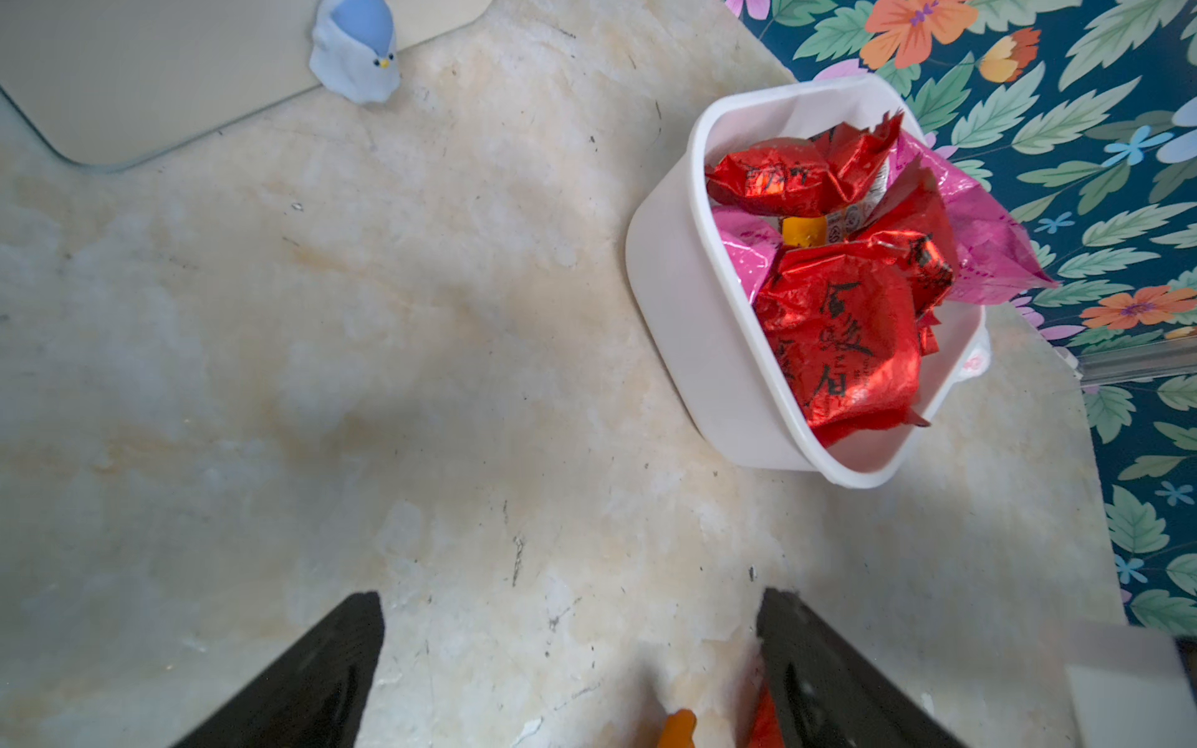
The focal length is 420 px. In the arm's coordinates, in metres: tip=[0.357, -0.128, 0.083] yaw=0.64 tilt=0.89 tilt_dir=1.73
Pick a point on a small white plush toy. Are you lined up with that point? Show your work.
Small white plush toy: at (351, 63)
Where the gripper would land if lowered vertically: (487, 573)
Error right in the picture ≈ -0.067 m
Error up in the picture ≈ 0.152 m
Picture right, in the arm's axes = (cos(yaw), sin(yaw)) = (cos(0.64), sin(0.64)) = (0.802, 0.597)
Picture up, in the arm's axes = (-sin(yaw), cos(yaw)) = (-0.597, 0.802)
Move = error right × picture right + error up × picture up = -0.067 × (0.802, 0.597) + 0.152 × (-0.597, 0.802) = (-0.144, 0.082) m
Target = tip + move = (0.357, -0.128) + (-0.144, 0.082) = (0.213, -0.046) m
Distance to move = √((-0.144)² + 0.082²) = 0.166 m
Lined up (within 0.02 m)? 0.166 ≥ 0.02, so no
